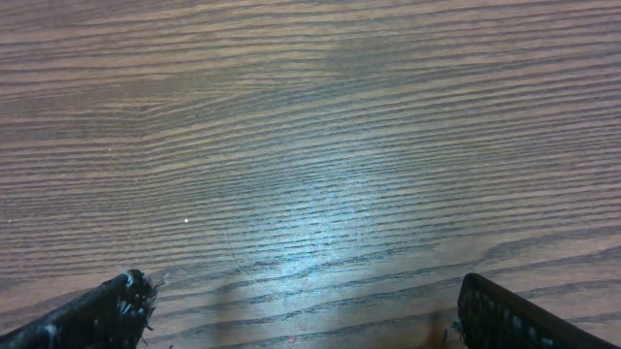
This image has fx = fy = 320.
Along the camera's viewing axis, point [586, 299] is thirteen centimetres out.
From the viewpoint of this photo, point [115, 30] is twenty centimetres away.
Of point [420, 262] and point [272, 126], the lower depth value goes to point [420, 262].
